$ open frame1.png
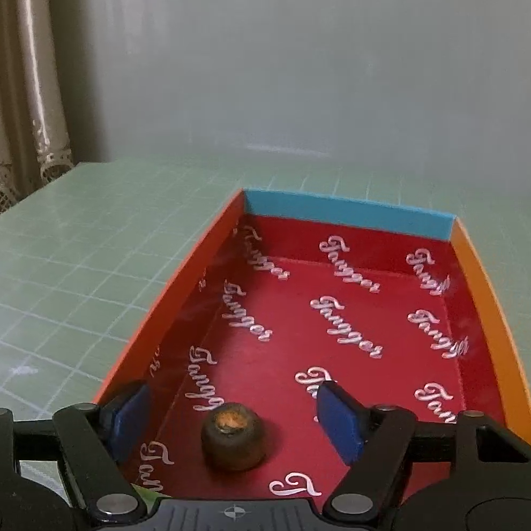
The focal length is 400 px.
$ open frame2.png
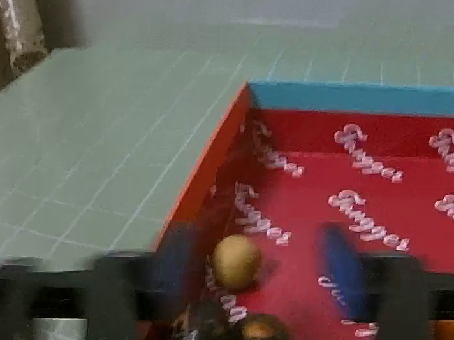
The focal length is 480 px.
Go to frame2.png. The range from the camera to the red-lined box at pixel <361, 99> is 32.3 cm.
